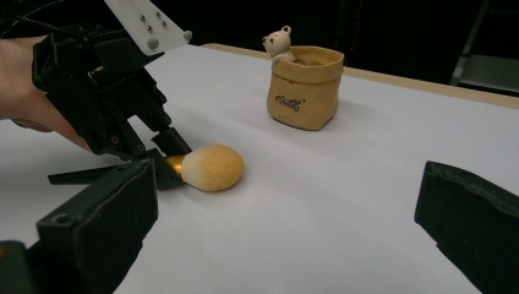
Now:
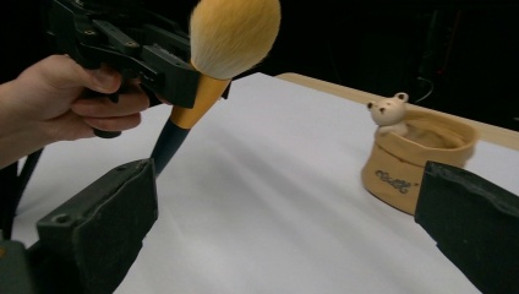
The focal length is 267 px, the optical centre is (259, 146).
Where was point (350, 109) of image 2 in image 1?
[263, 65]
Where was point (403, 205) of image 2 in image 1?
[298, 122]
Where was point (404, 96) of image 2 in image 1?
[288, 28]
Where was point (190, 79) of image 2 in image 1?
moved
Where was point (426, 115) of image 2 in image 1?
[311, 50]
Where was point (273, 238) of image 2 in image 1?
hidden
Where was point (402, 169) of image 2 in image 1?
[292, 90]
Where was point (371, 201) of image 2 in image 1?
[276, 125]
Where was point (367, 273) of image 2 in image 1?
[269, 170]
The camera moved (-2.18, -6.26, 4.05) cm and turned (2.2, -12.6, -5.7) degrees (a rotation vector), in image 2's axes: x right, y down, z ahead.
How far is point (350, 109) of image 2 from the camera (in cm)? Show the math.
Same point in image 1: (263, 65)
Lens distortion: small
With the camera's turn undone = (263, 65) rotated by (-2.2, 12.6, 5.7) degrees = (330, 78)
Disparity in y = 78 - 109 = -31 px
Pixels from centre = 78 - 146 = -68 px
Depth = (focal length * move down - pixels from centre * move ahead) / disparity = (267 * (-6.26) - (-68) * 4.05) / (-31) = (-1671.42 - (-275.4)) / (-31) = -1396.02 / (-31) = 45.0 cm
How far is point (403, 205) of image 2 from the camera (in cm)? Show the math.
Same point in image 1: (298, 122)
Lens distortion: small
With the camera's turn undone = (298, 122) rotated by (-2.2, 12.6, 5.7) degrees = (363, 138)
Disparity in y = 138 - 205 = -67 px
Pixels from centre = 138 - 146 = -8 px
Depth = (focal length * move down - pixels from centre * move ahead) / disparity = (267 * (-6.26) - (-8) * 4.05) / (-67) = (-1671.42 - (-32.4)) / (-67) = -1639.02 / (-67) = 24.5 cm
